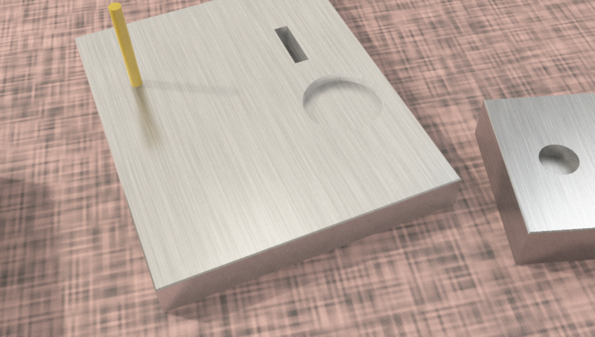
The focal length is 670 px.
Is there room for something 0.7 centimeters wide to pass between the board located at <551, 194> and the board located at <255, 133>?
Yes

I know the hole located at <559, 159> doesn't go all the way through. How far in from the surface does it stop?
0.6 centimeters

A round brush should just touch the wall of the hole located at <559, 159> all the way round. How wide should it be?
1.4 centimeters

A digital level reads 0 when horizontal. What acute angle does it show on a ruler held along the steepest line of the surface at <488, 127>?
89°

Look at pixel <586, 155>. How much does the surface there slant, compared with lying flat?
0°

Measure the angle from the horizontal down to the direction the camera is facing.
51°

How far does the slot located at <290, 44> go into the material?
1.1 centimeters

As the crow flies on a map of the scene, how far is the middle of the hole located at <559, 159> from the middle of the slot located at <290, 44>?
11.7 centimeters

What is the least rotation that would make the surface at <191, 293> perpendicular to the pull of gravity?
90°

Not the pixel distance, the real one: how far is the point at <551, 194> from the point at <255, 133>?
10.7 centimeters

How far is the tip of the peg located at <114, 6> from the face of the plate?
3.8 centimeters

